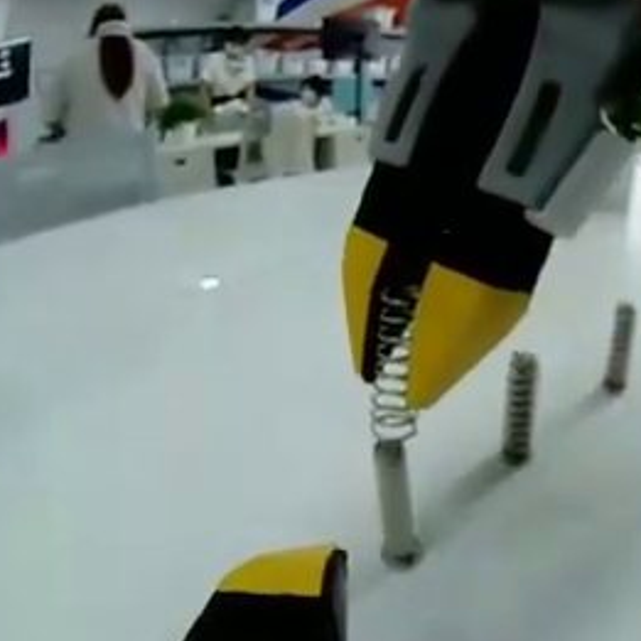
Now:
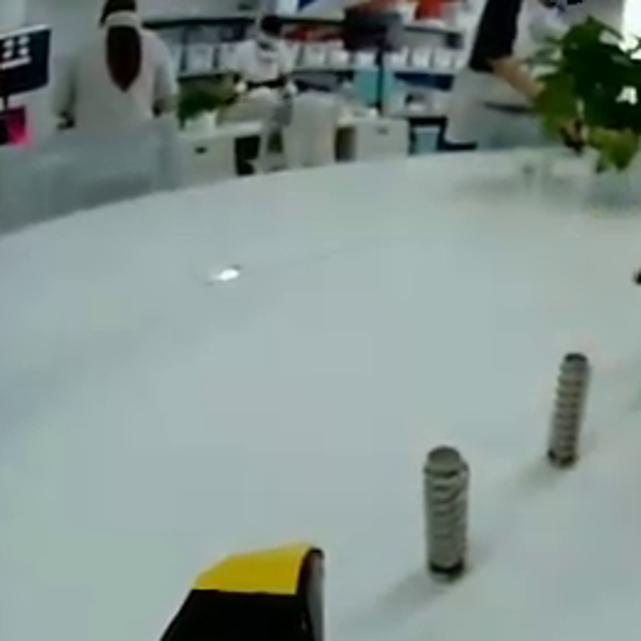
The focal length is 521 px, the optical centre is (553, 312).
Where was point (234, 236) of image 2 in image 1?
[211, 248]
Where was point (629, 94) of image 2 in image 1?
hidden
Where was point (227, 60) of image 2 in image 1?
[203, 70]
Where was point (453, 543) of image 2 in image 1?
[405, 534]
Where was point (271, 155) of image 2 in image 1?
[250, 166]
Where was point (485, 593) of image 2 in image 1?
[441, 585]
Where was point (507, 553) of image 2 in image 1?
[462, 547]
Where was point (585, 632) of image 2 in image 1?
[534, 621]
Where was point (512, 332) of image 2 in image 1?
hidden
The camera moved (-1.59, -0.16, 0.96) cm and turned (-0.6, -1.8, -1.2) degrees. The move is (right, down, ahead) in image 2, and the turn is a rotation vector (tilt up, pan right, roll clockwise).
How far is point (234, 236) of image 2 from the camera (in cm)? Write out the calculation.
In image 1: (211, 248)
Lens distortion: too large to triangulate
Estimated depth ≈ 56.1 cm
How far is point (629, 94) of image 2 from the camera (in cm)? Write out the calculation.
In image 1: hidden, so can't triangulate
Estimated depth ≈ 78.8 cm
